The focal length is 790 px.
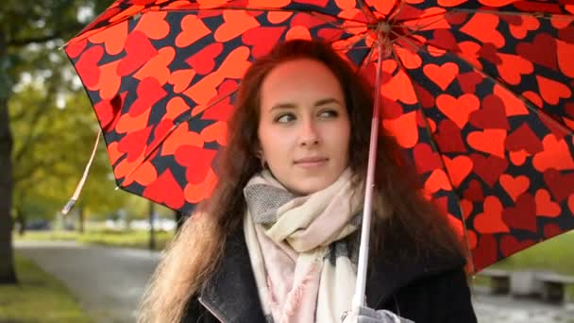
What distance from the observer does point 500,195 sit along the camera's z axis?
10.8 ft

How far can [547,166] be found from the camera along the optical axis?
3.23 m

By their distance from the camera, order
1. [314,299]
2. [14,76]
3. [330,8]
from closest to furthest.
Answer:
1. [314,299]
2. [330,8]
3. [14,76]

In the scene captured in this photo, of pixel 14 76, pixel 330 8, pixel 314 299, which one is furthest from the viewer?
pixel 14 76

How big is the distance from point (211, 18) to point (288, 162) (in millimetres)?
924

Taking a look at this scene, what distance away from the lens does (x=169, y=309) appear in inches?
105

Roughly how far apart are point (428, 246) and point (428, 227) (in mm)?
117

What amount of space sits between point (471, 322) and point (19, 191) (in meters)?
32.6

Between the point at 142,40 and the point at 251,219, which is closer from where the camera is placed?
the point at 251,219

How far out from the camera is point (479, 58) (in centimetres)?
311

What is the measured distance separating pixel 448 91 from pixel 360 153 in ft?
2.39

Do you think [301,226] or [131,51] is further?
[131,51]

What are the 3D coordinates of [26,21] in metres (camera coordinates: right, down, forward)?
(-4.17, -2.25, 12.60)

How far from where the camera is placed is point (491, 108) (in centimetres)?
325

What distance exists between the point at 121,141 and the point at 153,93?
9.9 inches

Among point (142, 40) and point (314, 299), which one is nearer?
point (314, 299)

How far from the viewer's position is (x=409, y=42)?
3.09m

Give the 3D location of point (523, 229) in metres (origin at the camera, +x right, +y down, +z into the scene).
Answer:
(1.00, 0.28, 3.31)

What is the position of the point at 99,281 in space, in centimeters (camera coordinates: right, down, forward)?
(-408, 262, 1712)

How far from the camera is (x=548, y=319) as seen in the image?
12.0 m

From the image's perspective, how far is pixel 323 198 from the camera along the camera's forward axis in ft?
8.25

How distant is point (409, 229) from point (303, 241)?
0.38 m

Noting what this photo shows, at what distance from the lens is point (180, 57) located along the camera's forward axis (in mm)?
3266
